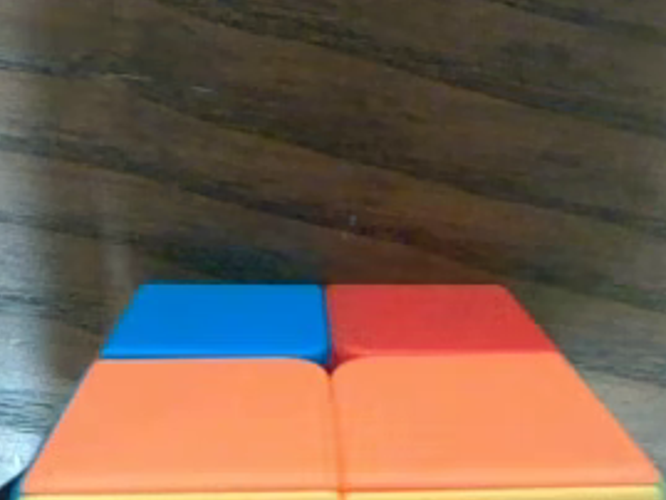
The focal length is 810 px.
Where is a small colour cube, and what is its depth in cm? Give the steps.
Position in the image: (392, 318)
Endpoints: (333, 324), (526, 313)
Size in pixels = sqrt((526 - 333)^2 + (324 - 313)^2) = 193 px
Physical size ≈ 2.4 cm
Distance = focal length * physical size / size in pixels = 810 * 2.4 / 193 = 10.1 cm
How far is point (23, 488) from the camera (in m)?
0.07
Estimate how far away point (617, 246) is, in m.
0.11
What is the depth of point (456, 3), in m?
0.10
